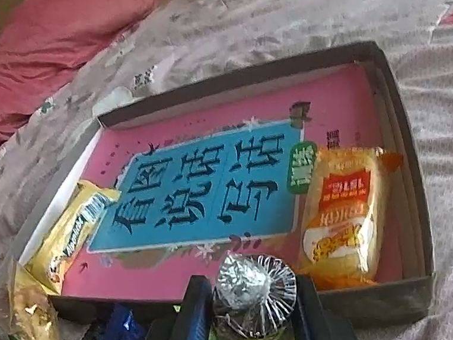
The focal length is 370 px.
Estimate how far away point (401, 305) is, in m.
0.140
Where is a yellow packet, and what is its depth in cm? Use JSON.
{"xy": [73, 228], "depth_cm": 25.6}
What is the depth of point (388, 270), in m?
0.161
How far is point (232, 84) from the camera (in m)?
0.333
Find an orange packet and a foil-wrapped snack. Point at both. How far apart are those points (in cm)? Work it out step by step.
Orange packet: pixel (343, 216), depth ≈ 16.4 cm
Foil-wrapped snack: pixel (254, 294), depth ≈ 10.0 cm
Difference in the image plane ≈ 4.5 cm
Depth difference = 16.4 − 10.0 = 6.4 cm
Distance = √(difference in the image plane² + depth difference²) = √(4.5² + 6.4²) = 7.8 cm
